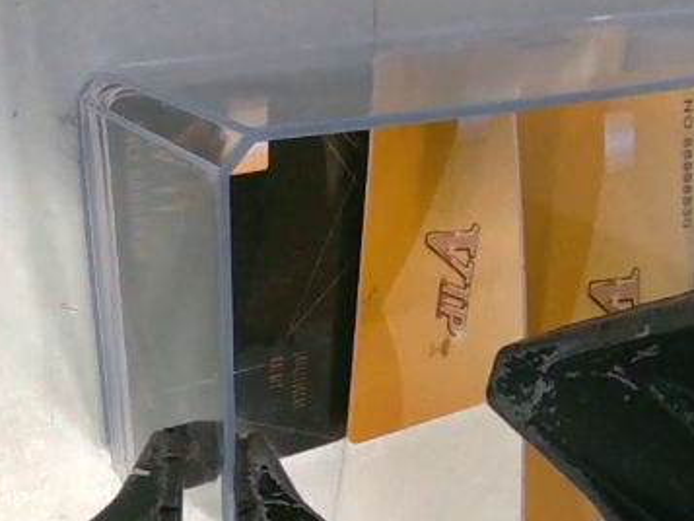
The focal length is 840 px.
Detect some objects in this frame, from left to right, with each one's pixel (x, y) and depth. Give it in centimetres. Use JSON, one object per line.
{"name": "black card", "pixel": [296, 220], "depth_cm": 16.5}
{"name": "orange card", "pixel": [442, 290], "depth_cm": 18.9}

